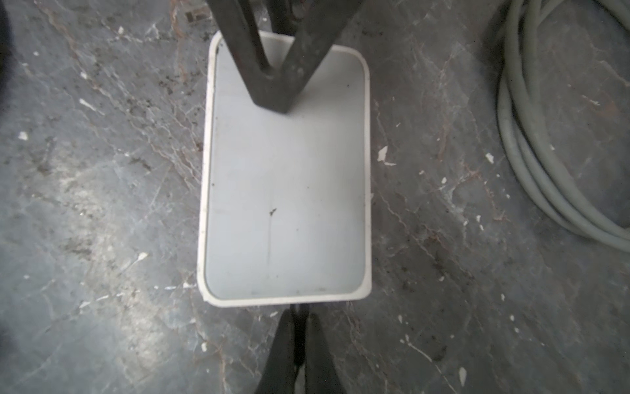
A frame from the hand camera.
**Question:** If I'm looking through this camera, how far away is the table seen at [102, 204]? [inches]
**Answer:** 4in

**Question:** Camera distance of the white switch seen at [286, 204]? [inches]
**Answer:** 3in

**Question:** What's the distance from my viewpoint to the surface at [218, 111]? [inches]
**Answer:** 3in

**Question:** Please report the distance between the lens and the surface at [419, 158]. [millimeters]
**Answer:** 130mm

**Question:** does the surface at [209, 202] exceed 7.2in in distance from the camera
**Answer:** nope

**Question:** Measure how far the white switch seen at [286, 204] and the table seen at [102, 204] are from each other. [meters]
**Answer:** 0.08m

